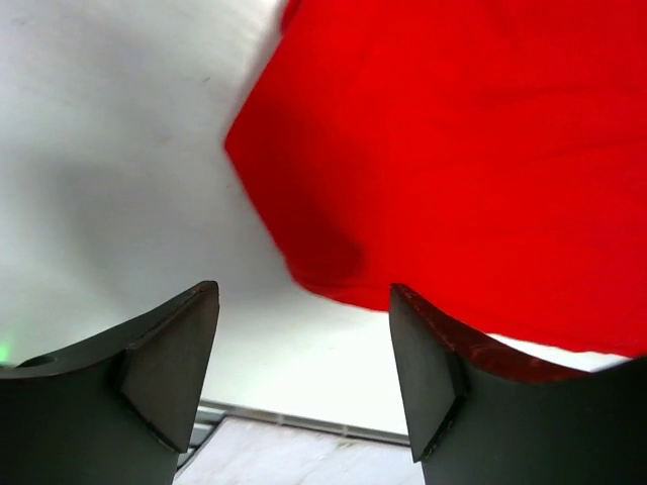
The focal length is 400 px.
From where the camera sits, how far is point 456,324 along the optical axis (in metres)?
0.10

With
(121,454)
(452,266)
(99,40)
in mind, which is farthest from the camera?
(452,266)

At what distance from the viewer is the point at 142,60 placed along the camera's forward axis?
0.392ft

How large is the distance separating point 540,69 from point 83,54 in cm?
15.4

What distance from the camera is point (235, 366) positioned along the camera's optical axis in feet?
0.70

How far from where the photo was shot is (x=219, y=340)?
0.20m

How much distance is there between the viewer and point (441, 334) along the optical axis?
92 millimetres

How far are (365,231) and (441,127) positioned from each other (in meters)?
0.05

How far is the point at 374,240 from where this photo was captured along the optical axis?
0.589 feet

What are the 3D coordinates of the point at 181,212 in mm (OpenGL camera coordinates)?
(-52, 13, -153)

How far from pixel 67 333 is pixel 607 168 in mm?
257

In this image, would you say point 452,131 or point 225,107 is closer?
point 225,107

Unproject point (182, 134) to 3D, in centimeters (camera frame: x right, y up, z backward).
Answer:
(-4.6, 3.8, -13.5)

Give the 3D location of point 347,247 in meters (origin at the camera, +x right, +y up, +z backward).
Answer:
(0.014, 0.000, -0.179)

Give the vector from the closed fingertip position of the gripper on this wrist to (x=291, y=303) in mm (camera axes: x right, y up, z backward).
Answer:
(-6, -11, -44)

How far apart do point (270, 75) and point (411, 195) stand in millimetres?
76

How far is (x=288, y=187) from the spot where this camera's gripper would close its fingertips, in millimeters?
40

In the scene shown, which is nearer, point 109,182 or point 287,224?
point 109,182

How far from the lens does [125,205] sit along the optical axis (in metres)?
0.15

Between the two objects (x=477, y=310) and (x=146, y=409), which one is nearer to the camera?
(x=146, y=409)

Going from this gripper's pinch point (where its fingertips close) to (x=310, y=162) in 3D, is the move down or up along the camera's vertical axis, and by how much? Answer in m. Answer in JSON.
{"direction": "up", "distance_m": 0.049}

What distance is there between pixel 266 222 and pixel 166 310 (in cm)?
6.3

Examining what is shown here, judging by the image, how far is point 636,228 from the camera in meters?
0.21

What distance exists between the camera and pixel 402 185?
16.4cm

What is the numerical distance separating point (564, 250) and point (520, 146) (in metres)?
0.08

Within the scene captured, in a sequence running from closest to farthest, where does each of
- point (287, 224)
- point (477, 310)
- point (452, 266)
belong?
point (287, 224) → point (452, 266) → point (477, 310)

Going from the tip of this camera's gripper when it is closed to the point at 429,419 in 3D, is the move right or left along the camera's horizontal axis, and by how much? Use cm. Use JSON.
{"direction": "right", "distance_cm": 3.2}
